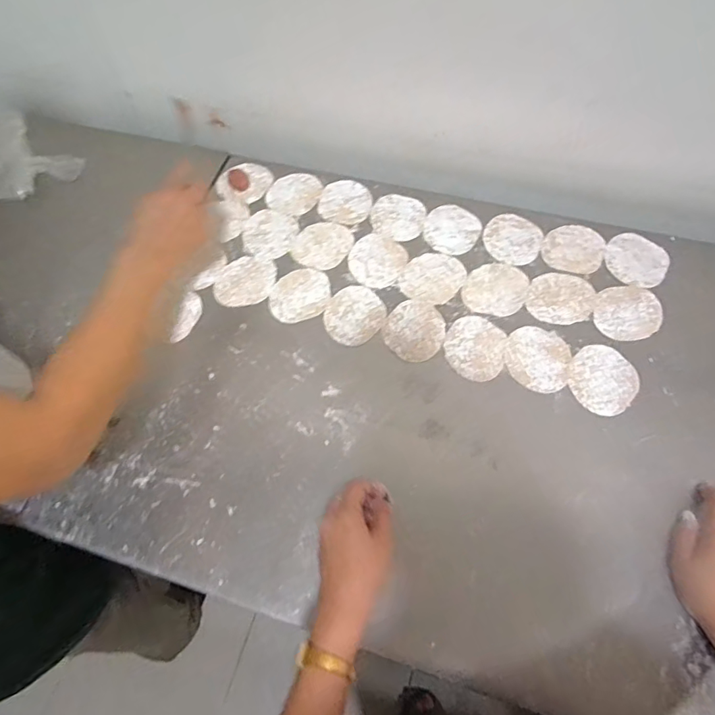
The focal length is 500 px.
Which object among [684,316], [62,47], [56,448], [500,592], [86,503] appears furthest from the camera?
[62,47]

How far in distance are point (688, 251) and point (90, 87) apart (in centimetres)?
93.8

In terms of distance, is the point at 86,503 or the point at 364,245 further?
the point at 364,245

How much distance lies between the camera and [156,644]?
115.8cm

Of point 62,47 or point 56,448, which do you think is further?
point 62,47

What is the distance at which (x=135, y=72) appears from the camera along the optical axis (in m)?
0.803

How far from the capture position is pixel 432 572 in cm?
52.2

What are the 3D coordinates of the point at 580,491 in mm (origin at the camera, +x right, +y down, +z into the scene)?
(246, 148, 549)

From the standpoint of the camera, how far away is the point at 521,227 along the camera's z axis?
71.2 centimetres

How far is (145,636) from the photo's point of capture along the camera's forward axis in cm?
115.0

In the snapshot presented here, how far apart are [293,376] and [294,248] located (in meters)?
0.202

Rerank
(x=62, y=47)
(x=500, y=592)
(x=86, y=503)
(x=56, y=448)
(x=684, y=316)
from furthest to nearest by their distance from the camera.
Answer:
(x=62, y=47) → (x=684, y=316) → (x=86, y=503) → (x=500, y=592) → (x=56, y=448)

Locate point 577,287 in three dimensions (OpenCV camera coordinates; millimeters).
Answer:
(292, -93, 662)

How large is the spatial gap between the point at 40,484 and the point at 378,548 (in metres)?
0.297

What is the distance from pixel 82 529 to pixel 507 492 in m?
0.473

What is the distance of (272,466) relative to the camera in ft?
1.892

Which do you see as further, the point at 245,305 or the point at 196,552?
the point at 245,305

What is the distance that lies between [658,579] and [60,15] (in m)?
1.080

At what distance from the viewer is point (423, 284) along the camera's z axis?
0.678 metres

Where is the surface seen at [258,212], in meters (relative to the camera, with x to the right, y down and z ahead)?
(-0.151, -0.221, 0.759)

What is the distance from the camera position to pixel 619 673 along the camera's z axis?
474mm

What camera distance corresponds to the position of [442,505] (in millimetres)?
547

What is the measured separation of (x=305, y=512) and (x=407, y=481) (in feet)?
0.386
